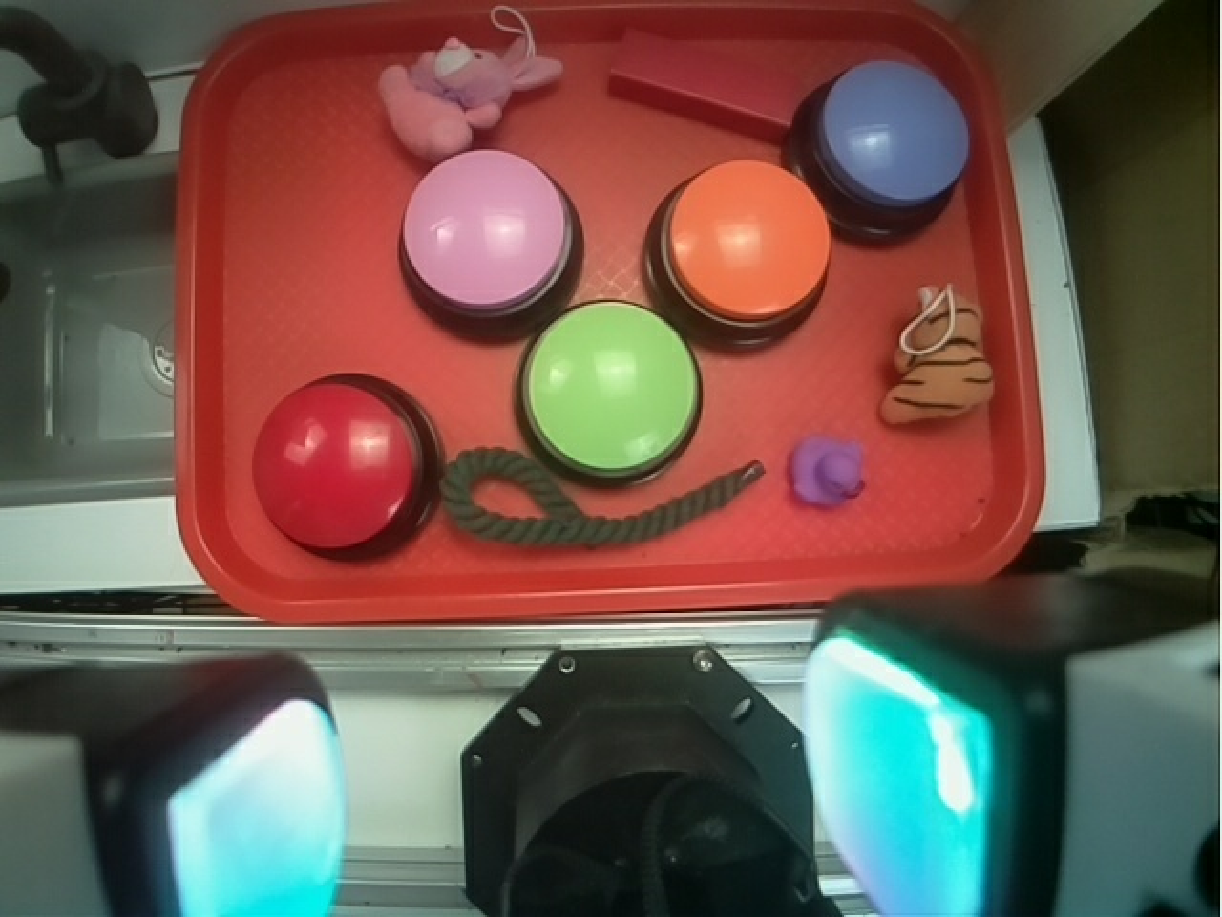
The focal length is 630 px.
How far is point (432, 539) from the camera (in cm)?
29.0
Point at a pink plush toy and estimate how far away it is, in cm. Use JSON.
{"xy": [443, 100], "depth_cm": 27.8}
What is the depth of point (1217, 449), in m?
0.26
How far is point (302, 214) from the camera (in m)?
0.30
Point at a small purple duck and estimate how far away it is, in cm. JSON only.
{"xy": [831, 472], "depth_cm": 28.8}
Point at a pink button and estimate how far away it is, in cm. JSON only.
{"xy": [487, 234], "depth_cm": 26.7}
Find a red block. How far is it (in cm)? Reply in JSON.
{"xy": [705, 90], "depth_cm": 29.1}
